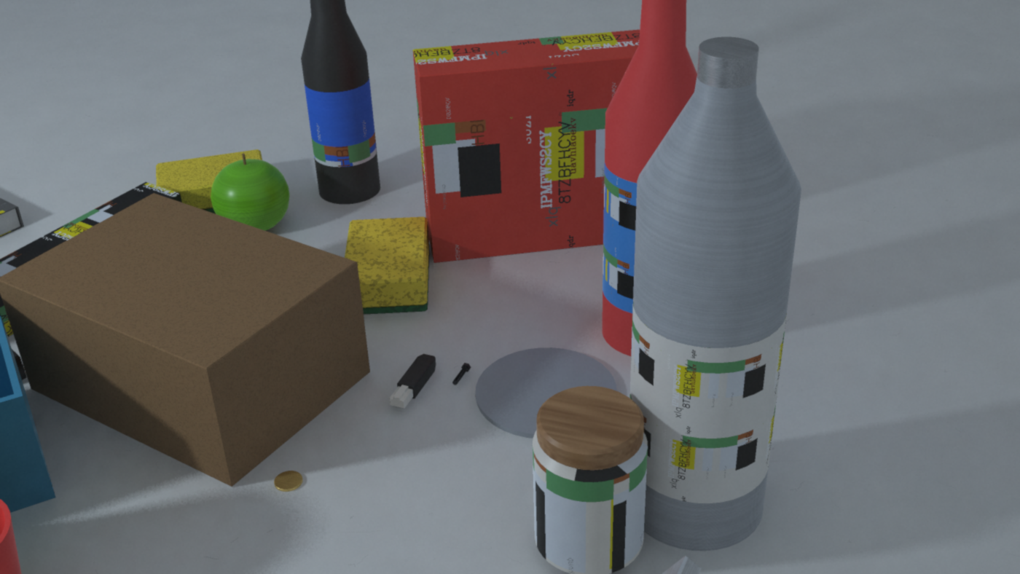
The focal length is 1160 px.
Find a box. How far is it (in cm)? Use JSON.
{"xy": [190, 332], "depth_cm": 76.2}
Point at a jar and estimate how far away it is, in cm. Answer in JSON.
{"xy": [589, 480], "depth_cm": 65.7}
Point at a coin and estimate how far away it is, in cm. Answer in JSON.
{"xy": [288, 481], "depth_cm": 78.2}
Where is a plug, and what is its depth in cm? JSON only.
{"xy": [413, 380], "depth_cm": 85.5}
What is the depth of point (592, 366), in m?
0.876
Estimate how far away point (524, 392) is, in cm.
85.2
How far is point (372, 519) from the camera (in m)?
0.752
